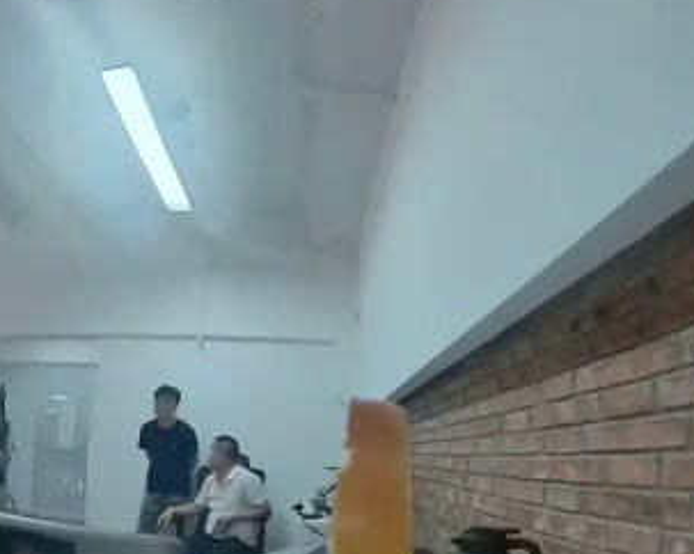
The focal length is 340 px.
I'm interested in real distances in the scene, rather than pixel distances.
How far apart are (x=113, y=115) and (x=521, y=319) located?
275.6cm

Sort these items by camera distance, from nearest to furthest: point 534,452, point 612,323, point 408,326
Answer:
point 612,323 < point 534,452 < point 408,326

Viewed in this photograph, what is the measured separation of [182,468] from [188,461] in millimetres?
78

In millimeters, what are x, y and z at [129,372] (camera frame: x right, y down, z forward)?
(-1927, 723, 2753)

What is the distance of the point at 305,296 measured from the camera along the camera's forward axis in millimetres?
3179

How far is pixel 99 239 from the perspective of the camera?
3.322 meters

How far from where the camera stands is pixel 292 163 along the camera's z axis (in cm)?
257.2

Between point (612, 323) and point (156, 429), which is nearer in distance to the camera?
point (612, 323)

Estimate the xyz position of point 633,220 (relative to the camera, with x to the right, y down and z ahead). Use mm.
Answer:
(385, -103, 402)

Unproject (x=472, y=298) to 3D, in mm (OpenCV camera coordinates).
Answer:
(300, 43, 805)

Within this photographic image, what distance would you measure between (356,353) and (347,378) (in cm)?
24.1

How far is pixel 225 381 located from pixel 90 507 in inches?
64.71

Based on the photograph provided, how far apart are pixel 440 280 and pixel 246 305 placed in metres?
2.370

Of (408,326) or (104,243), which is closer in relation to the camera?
(408,326)

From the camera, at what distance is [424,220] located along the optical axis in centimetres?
128.5

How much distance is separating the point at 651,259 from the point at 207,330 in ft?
10.108

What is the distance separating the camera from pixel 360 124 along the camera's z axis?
7.310 feet

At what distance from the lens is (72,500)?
2211 mm

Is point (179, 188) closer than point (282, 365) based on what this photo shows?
Yes

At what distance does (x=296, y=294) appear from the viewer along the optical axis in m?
3.182

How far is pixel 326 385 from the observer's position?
2.812 m

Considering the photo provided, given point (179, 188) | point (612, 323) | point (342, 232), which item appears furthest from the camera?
point (342, 232)

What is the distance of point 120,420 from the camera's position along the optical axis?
100.58 inches
